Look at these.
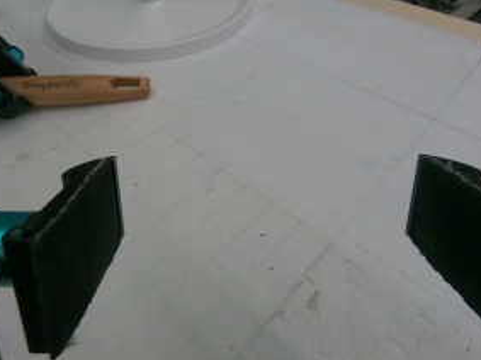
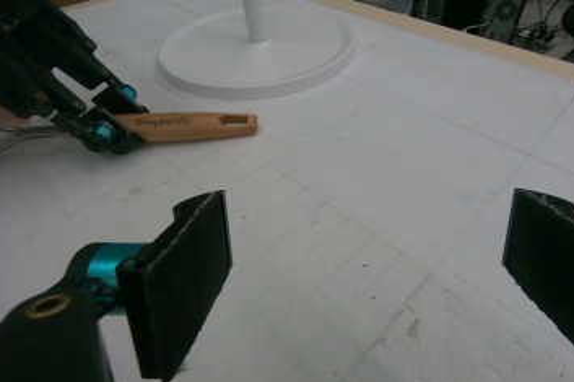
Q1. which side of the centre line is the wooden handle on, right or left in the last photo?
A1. Left

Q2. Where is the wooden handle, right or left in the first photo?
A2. Left

